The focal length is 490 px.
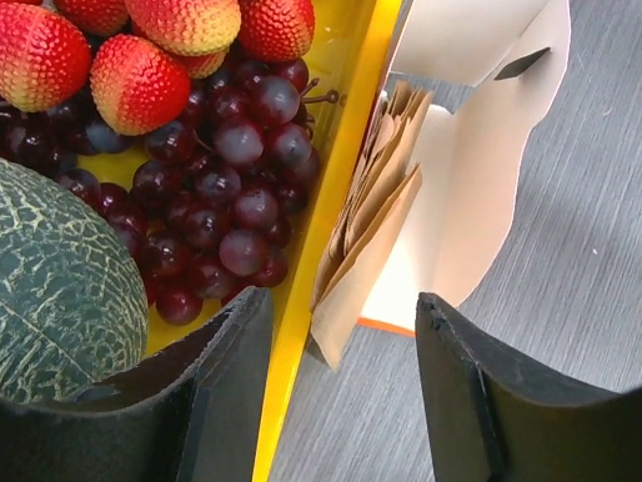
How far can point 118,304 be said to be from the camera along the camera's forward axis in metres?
0.16

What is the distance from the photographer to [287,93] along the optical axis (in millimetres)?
206

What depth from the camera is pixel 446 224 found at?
0.28 metres

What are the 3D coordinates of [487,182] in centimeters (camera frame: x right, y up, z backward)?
(7.8, 2.7, -22.4)

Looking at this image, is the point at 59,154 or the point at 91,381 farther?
the point at 59,154

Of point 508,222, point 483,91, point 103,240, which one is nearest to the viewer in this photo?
point 103,240

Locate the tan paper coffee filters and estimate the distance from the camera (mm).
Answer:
(371, 219), 175 mm

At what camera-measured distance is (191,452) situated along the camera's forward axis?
0.07 meters

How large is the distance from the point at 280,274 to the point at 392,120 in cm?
9.2

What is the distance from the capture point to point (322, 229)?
0.704 feet

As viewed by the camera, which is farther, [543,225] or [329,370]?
[543,225]

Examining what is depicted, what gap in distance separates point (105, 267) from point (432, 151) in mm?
199

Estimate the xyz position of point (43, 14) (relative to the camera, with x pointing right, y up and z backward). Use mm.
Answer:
(-97, 79, -176)

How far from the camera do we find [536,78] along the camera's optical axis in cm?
19.0

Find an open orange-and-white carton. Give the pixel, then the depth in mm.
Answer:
(492, 150), 223 mm

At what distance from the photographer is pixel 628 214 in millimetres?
308

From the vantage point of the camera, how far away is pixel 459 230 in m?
0.25

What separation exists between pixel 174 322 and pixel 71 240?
0.290 feet

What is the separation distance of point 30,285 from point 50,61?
0.303ft
